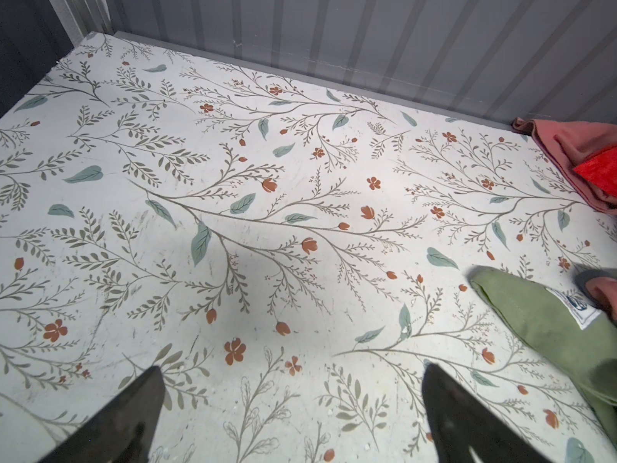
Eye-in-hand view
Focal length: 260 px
In this image, the depth of the spot at pixel (523,152) is roughly 14.6 inches.
In this image, the depth of the spot at pixel (343,301) is roughly 8.9 inches.
The spot at pixel (312,200) lies at roughly 10.5 inches from the camera.
The spot at pixel (523,152) lies at a distance from the spot at pixel (282,300) of about 15.0 inches.
In this image, the depth of the spot at pixel (220,278) is roughly 8.4 inches.
The spot at pixel (282,300) is at a depth of 8.4 inches.
